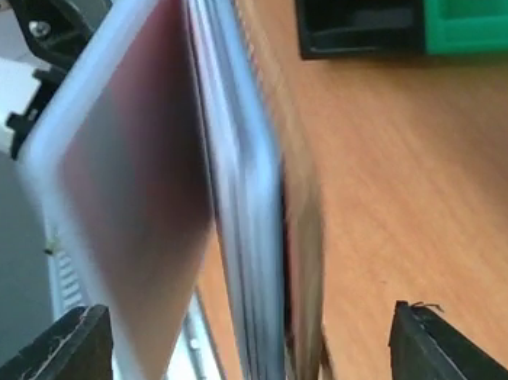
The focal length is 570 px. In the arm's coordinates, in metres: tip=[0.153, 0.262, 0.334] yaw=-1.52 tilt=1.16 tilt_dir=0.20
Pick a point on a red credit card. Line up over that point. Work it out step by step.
Red credit card: at (142, 189)
Going straight down, the gripper lands: below the image
Offset right in the image ≈ -0.015 m
Offset up in the image ≈ 0.023 m
Image right, in the arm's axes = (cos(yaw), sin(yaw)) = (cos(-1.52), sin(-1.52)) = (0.051, -0.999)
Image up, in the arm's axes = (-sin(yaw), cos(yaw)) = (0.999, 0.051)
Move = offset right × image right + offset up × image up = -0.015 × (0.051, -0.999) + 0.023 × (0.999, 0.051) = (0.022, 0.016) m
Target = tip + move = (0.153, 0.262) + (0.022, 0.016) = (0.175, 0.278) m
Length of the move = √(0.022² + 0.016²) = 0.027 m
Lined up to begin with (within 0.02 m)? 0.027 ≥ 0.02, so no
